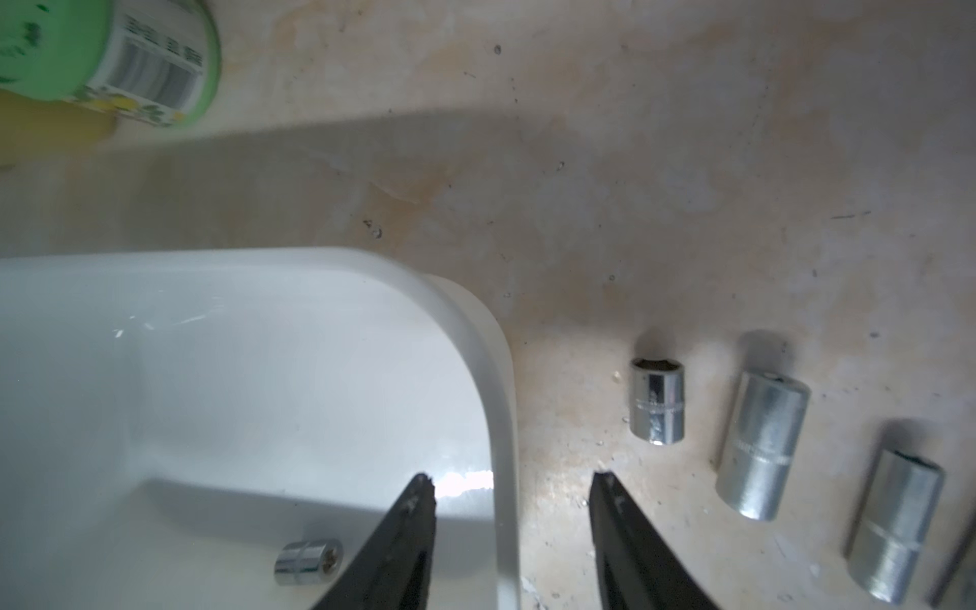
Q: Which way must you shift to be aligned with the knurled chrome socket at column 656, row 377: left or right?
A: right
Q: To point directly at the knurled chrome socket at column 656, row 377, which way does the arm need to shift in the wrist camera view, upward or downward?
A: up
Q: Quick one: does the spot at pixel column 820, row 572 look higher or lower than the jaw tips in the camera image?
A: lower
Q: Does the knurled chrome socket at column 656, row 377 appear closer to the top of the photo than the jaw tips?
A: yes
